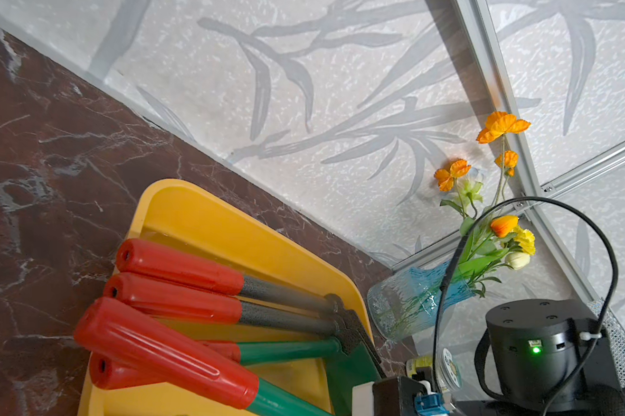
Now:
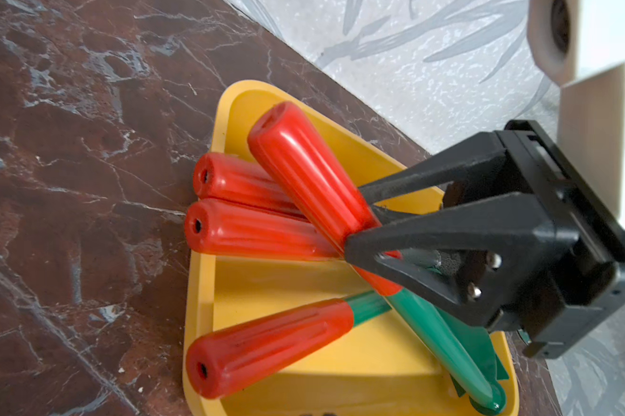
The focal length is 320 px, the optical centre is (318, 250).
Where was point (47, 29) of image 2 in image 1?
out of view
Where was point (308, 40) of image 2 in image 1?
[218, 142]
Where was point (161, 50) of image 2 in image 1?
[67, 171]
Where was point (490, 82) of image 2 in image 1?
[376, 179]
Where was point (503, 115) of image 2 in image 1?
[388, 203]
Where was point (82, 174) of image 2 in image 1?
out of view
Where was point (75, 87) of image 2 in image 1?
out of view
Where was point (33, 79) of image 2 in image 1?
out of view
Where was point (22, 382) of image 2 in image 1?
out of view
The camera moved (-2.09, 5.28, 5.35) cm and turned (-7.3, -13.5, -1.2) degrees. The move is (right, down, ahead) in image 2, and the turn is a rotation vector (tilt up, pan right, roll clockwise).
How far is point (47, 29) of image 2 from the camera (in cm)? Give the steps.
Match in image 1: out of view, so can't triangulate
Estimated depth ≈ 22.9 cm
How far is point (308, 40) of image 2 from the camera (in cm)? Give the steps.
Match in image 1: (218, 142)
Lens distortion: small, but non-square pixels can throw off triangulation
Estimated depth ≈ 46.3 cm
